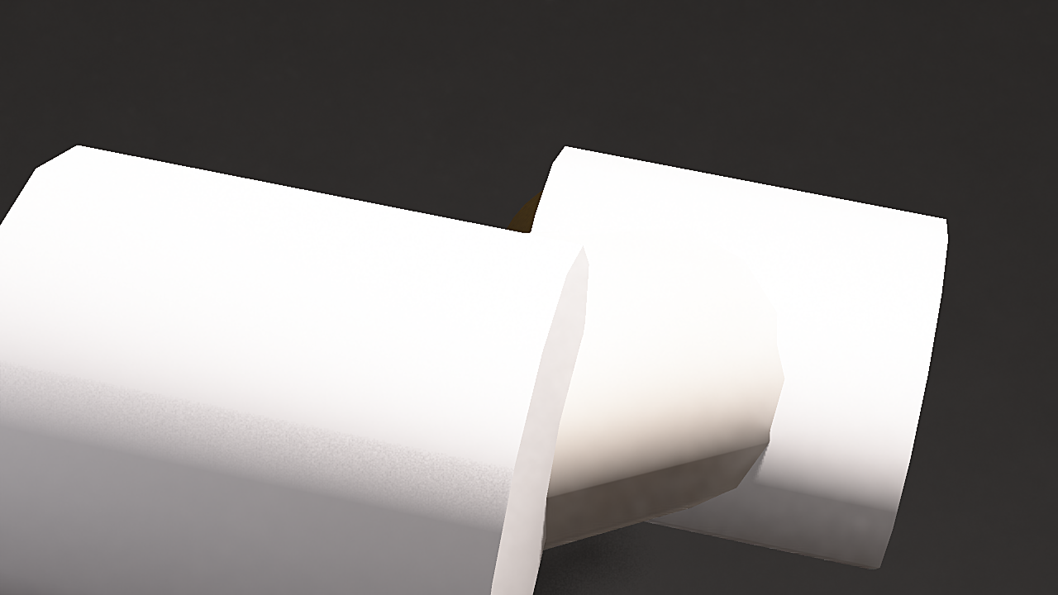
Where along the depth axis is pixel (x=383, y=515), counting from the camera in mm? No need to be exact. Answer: From the viewpoint of this photo, pixel (x=383, y=515) is 427 mm away.
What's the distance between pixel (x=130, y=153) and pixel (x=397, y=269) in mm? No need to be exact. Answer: Measured point to point, pixel (x=130, y=153) and pixel (x=397, y=269) are 1044 mm apart.
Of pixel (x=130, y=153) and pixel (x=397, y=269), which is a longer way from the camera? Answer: When pixel (x=130, y=153) and pixel (x=397, y=269) are compared by camera distance, the farther is pixel (x=130, y=153).
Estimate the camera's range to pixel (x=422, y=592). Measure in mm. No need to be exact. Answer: Pixel (x=422, y=592) is at a depth of 430 mm.
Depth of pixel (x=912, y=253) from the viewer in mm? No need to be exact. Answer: Seen from the camera, pixel (x=912, y=253) lies at a depth of 616 mm.
